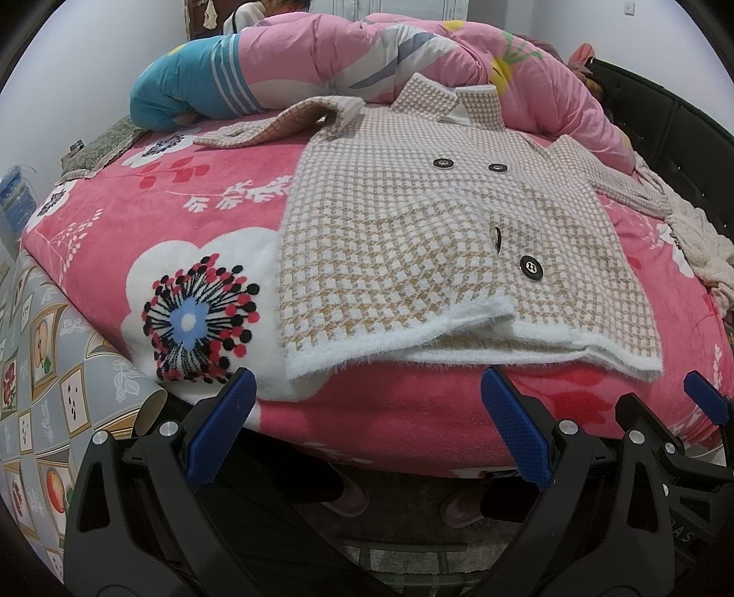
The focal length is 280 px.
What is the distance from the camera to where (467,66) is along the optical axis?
0.47 metres

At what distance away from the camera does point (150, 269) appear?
0.754ft

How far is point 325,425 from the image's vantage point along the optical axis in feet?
0.66

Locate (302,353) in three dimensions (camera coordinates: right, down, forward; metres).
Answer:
(-0.042, 0.039, 0.172)

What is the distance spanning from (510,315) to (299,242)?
0.570 ft

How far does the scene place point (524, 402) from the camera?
0.259 feet

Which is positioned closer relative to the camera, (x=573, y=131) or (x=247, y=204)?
(x=247, y=204)

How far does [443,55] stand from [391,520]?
1.06 metres

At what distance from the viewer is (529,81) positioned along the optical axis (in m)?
0.46

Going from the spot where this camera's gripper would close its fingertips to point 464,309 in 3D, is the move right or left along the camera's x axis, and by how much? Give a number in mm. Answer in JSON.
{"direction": "right", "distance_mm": 66}

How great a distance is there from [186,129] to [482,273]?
2.733 feet

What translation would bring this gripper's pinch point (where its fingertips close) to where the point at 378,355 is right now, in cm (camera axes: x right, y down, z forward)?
(0.6, 0.6, 4.6)

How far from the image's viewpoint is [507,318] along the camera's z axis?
0.18 m

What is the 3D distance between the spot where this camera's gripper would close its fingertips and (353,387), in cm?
7.1

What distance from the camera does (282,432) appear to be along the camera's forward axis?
0.672ft

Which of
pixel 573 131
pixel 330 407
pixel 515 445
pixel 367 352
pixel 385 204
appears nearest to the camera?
pixel 515 445

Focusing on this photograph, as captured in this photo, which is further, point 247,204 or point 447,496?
point 447,496

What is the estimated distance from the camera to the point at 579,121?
47.7cm

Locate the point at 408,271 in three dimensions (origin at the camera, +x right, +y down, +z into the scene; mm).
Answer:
(31, -16, 214)

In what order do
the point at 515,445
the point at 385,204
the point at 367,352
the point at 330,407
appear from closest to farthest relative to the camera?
the point at 515,445
the point at 367,352
the point at 330,407
the point at 385,204

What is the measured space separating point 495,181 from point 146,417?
17.43 inches

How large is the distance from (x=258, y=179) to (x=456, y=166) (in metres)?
0.26

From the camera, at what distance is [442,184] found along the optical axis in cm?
29.7

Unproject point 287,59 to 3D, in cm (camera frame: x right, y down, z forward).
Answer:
(-18.1, -51.7, 44.9)

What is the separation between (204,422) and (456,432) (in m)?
0.18

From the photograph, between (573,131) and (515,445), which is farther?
(573,131)

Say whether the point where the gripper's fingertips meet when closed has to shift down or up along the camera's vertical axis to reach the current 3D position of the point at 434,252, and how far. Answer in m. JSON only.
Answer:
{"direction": "up", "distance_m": 0.065}
